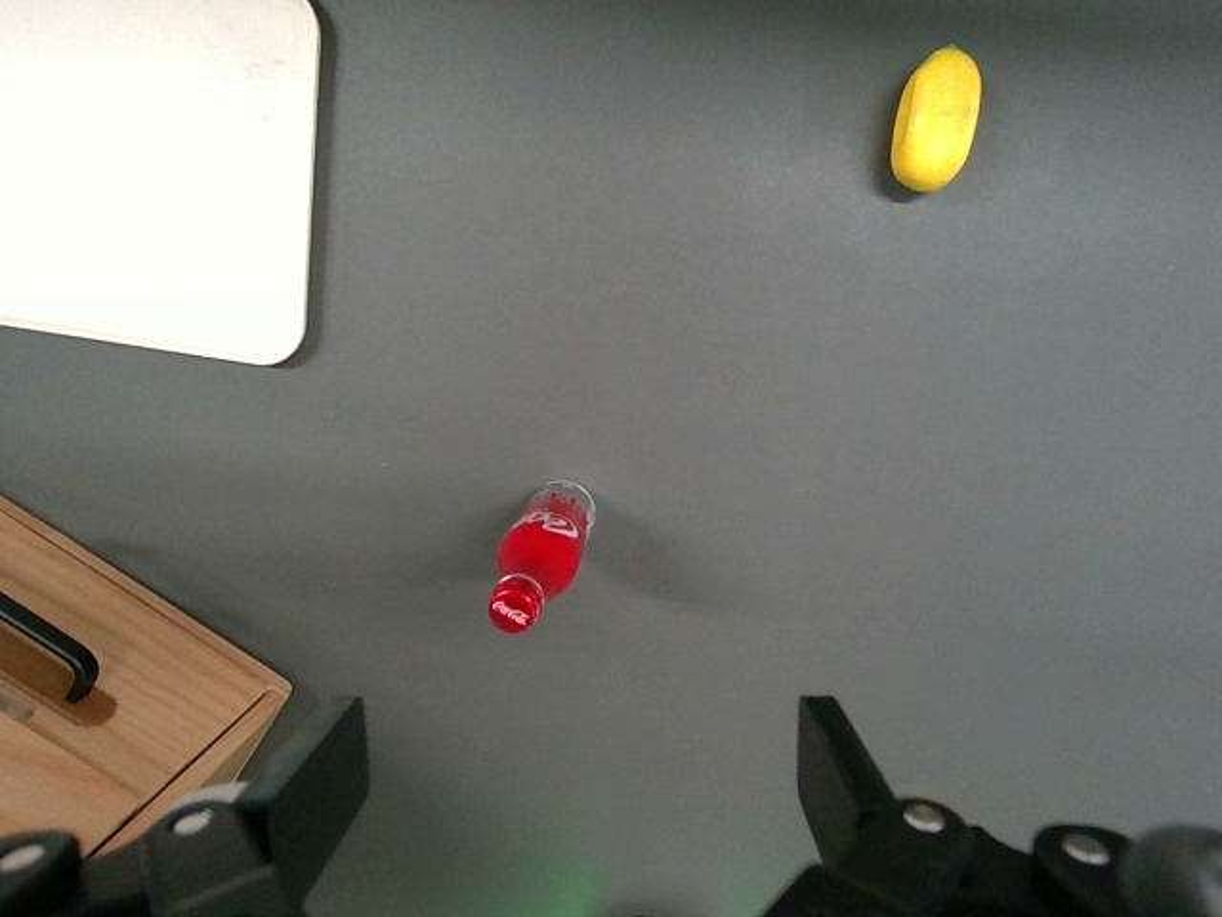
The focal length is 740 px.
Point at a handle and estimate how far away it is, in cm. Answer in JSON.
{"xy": [83, 663], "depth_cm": 48.8}
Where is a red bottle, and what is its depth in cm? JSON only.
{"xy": [545, 543], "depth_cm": 46.1}
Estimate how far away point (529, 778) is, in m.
0.647
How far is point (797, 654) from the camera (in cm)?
60.7
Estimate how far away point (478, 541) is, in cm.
59.9
